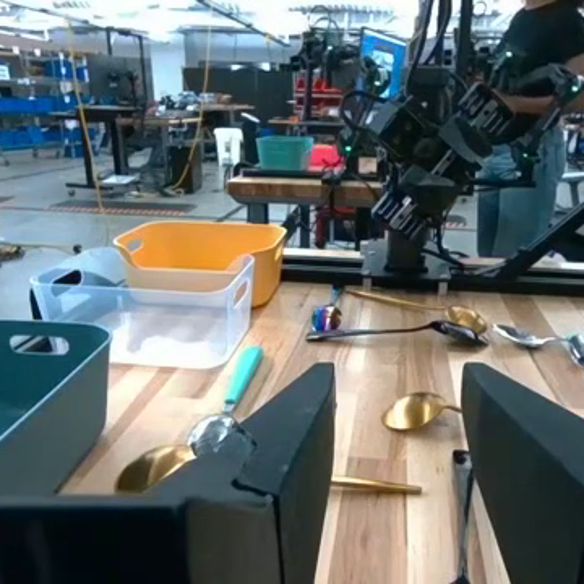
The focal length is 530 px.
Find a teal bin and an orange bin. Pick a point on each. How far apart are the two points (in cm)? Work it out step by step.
Teal bin: at (283, 151), depth ≈ 198.1 cm
Orange bin: at (171, 249), depth ≈ 73.8 cm
Difference across the image ≈ 47.9 cm
Depth difference = 198.1 - 73.8 = 124.3 cm
Distance = sqrt(difference across the image^2 + depth difference^2) = sqrt(47.9^2 + 124.3^2) = 133.2 cm
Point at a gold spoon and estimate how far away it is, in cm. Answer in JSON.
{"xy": [153, 464], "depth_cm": 37.2}
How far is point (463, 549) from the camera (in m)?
0.313
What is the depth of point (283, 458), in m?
0.065
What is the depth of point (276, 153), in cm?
198.7
